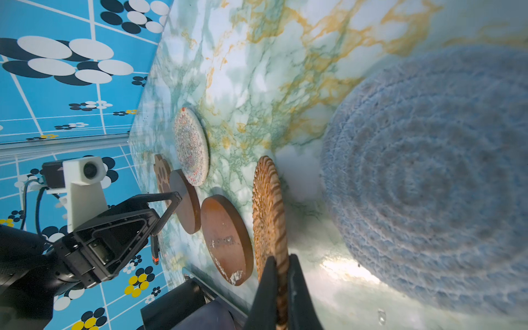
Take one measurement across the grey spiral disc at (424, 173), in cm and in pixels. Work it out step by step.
Actual size ≈ 11.3 cm
Opposite edges: (424, 54), (424, 302)
Size in the image = 302 - 54 = 248 px
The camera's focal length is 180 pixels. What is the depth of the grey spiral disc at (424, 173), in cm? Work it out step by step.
Distance = focal length * actual size / size in the image = 180 * 11.3 / 248 = 8.2 cm
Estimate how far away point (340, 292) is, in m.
0.133
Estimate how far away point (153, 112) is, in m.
0.378
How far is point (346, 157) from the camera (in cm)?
10.3
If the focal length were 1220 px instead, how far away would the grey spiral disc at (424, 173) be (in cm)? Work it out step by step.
Distance = focal length * actual size / size in the image = 1220 * 11.3 / 248 = 55.6 cm
